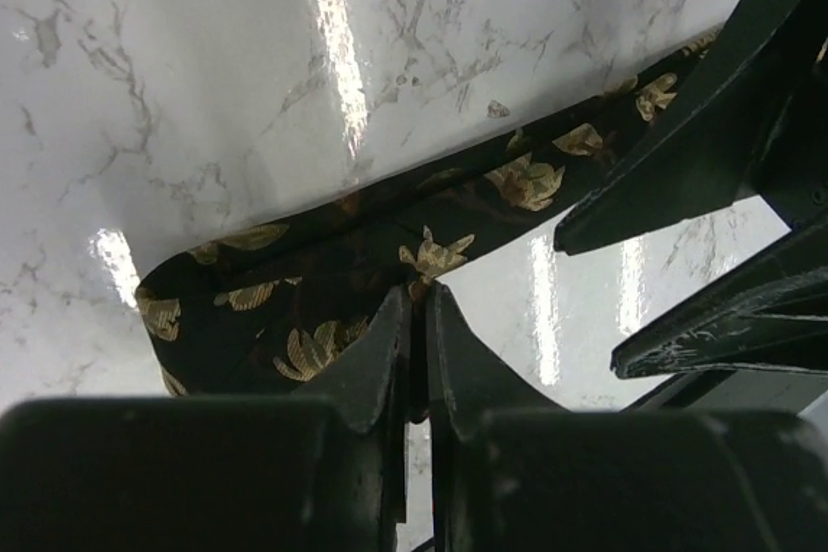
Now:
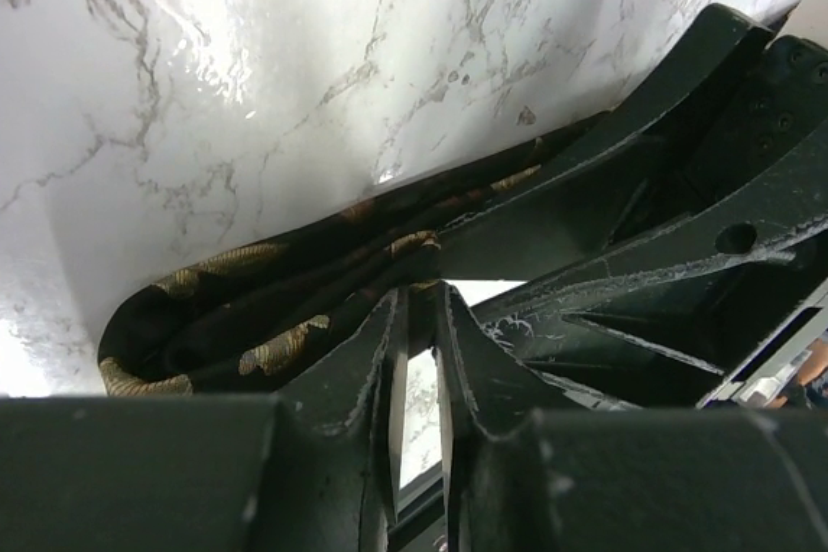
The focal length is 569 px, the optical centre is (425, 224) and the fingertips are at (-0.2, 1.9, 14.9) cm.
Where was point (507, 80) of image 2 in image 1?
[461, 78]
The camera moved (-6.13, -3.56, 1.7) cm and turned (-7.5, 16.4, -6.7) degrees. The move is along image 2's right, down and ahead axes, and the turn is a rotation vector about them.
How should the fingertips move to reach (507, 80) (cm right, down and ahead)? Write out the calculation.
Same point in image 1: (461, 78)
Lens distortion: small
Corrected for the turn = (461, 78) rotated by (7.5, -16.4, 6.7) degrees = (317, -13)
Parallax in x = 317 − 507 = -190 px
Pixels from centre = 317 − 425 = -108 px
Depth = (focal length × move right − pixels from centre × move ahead) ÷ parallax = (569 × (-6.13) − (-108) × 1.7) ÷ (-190) = (-3487.97 − (-183.6)) ÷ (-190) = -3304.37 ÷ (-190) = 17.4 cm
Right of the camera = (x − centre x) × depth ÷ focal length = (507 − 425) × 17.4 ÷ 569 = 2.5 cm
Down from the camera = (y − centre y) × depth ÷ focal length = (80 − 224) × 17.4 ÷ 569 = -4.4 cm
Offset = (right, down, depth) − fingertips = (2.5, -4.4, 17.4) − (-0.2, 1.9, 14.9) = (2.7, -6.3, 2.5) cm
Between the fingers? no
